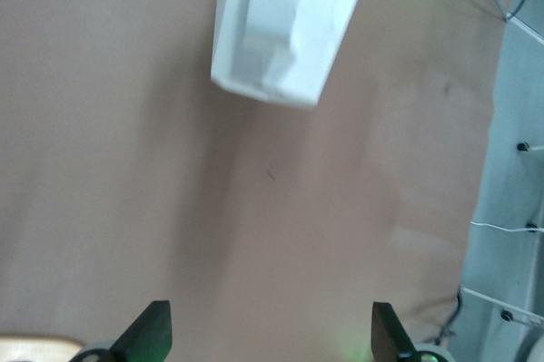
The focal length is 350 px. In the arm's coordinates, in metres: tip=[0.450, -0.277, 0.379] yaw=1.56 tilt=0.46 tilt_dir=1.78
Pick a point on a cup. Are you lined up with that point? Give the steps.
Cup: at (281, 34)
Going straight down, the gripper lands at: (172, 238)
Error right in the image ≈ 0.005 m
Error up in the image ≈ 0.135 m
Image right, in the arm's axes = (cos(yaw), sin(yaw)) = (cos(1.56), sin(1.56)) = (0.011, 1.000)
Image up, in the arm's axes = (-sin(yaw), cos(yaw)) = (-1.000, 0.011)
Move = error right × image right + error up × image up = 0.005 × (0.011, 1.000) + 0.135 × (-1.000, 0.011) = (-0.135, 0.006) m
Goal = tip + move = (0.450, -0.277) + (-0.135, 0.006) = (0.315, -0.271) m
Length of the move = √((-0.135)² + 0.006²) = 0.135 m
Lined up (within 0.02 m)? 0.135 ≥ 0.02, so no
